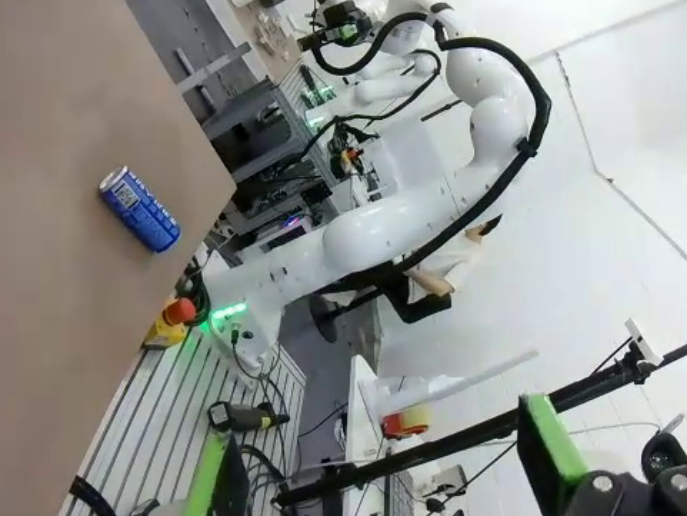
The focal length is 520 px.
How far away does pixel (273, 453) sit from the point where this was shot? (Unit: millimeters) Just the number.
1012

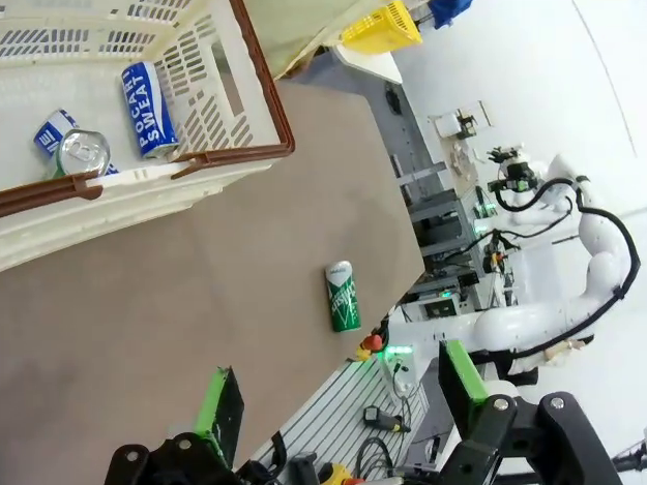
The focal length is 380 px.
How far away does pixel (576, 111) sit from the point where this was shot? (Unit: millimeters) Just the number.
3526

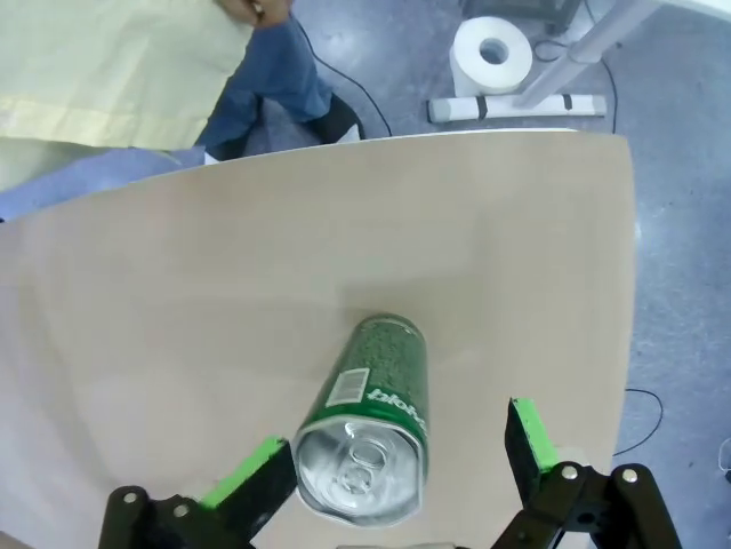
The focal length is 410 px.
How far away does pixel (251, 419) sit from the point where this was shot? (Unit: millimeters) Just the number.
291

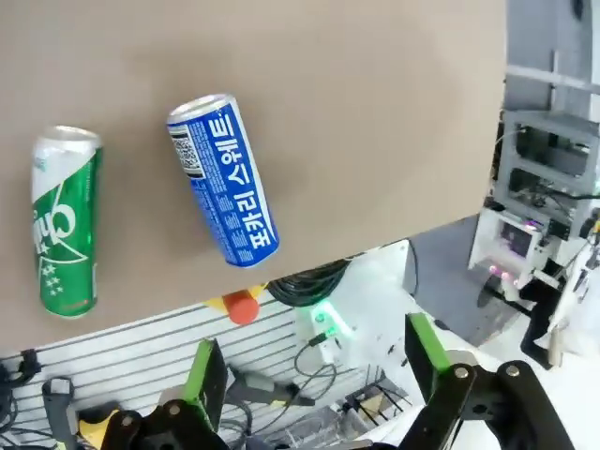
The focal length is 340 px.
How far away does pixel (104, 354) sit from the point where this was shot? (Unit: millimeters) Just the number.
423

